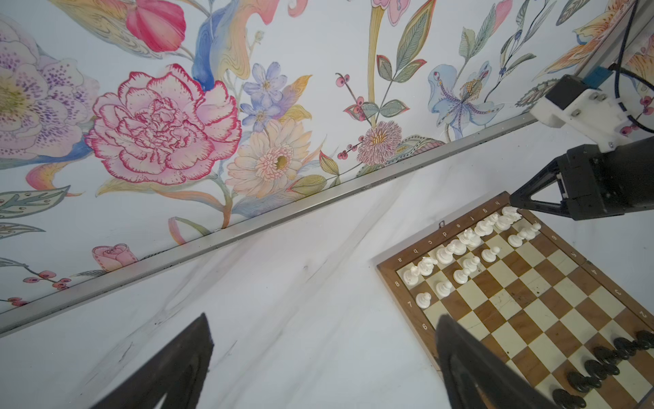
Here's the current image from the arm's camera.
Operator: Is the white plastic pawn at pixel (462,274) still farther away than 30 centimeters along the line the tool tip is pointing?
Robot: no
Operator: From the wrist camera view, how far is the board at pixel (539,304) from the fingertips (centimeters)? Reply in plain English.
Robot: The board sits 31.3 centimeters from the gripper's fingertips.
Operator: Is the white plastic pawn at pixel (462,274) positioned to the left or right of the gripper in this frame? Reply in plain English.
Robot: To center on the white plastic pawn at pixel (462,274), the arm must translate right.
